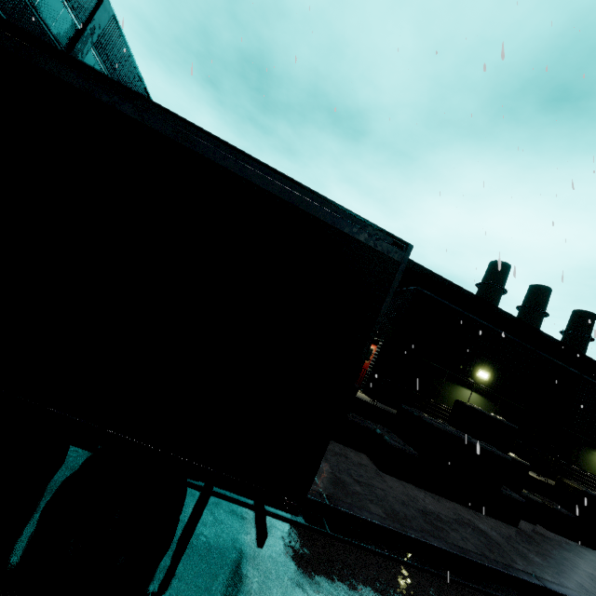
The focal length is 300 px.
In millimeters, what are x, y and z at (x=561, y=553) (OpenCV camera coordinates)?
(7594, 7379, 8602)

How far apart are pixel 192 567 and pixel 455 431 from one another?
879cm

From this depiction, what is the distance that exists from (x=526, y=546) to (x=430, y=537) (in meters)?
4.51

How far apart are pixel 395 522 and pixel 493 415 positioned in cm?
672

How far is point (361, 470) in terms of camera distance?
25.4 feet

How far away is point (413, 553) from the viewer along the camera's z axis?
5348mm

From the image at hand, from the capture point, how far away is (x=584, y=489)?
1091 cm

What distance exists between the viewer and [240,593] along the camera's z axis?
3.16m

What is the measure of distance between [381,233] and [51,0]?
21662 millimetres

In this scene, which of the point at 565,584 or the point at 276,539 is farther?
the point at 565,584

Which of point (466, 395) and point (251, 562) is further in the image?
point (466, 395)

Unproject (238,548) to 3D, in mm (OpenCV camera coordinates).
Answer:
(-741, 3147, 3736)

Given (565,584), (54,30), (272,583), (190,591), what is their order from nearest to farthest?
(190,591), (272,583), (565,584), (54,30)

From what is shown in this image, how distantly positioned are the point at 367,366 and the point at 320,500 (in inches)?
376

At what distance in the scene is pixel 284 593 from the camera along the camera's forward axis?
3406 millimetres

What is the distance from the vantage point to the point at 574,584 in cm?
682

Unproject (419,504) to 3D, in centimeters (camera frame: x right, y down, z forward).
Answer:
(297, 505, 729)

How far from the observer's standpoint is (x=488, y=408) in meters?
13.5

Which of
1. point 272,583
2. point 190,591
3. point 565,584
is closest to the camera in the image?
point 190,591

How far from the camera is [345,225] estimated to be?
297 centimetres

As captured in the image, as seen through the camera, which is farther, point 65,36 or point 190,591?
point 65,36

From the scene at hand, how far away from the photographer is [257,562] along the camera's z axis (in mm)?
3656

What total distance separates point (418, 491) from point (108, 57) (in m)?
27.7
